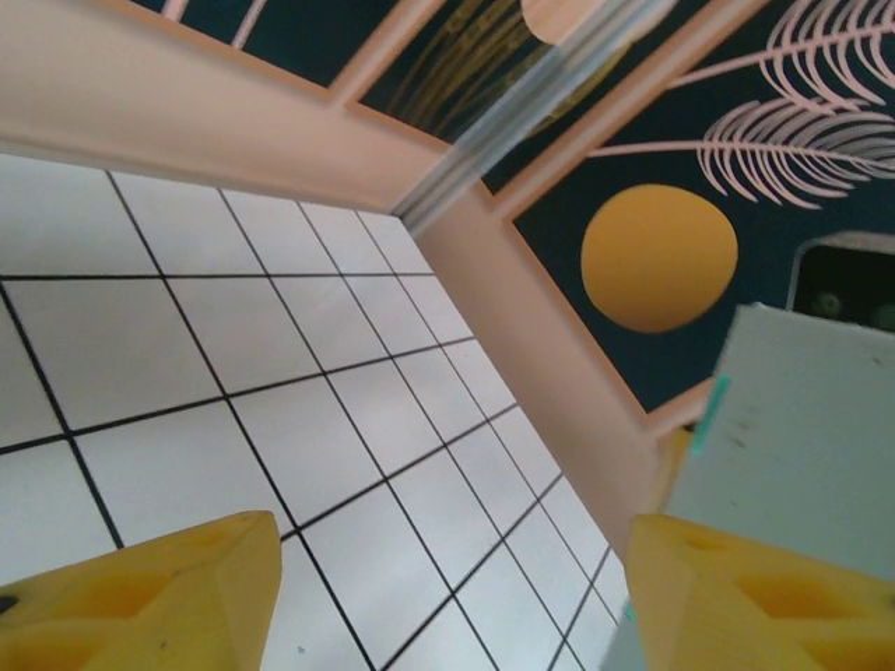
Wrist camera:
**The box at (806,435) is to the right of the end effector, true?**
Yes.

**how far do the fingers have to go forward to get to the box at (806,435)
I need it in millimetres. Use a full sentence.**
The approach depth from the fingertips to the box at (806,435) is about 32 mm.

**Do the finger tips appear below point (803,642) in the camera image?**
No.

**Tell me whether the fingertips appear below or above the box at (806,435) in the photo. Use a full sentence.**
In the photo, the fingertips are below the box at (806,435).

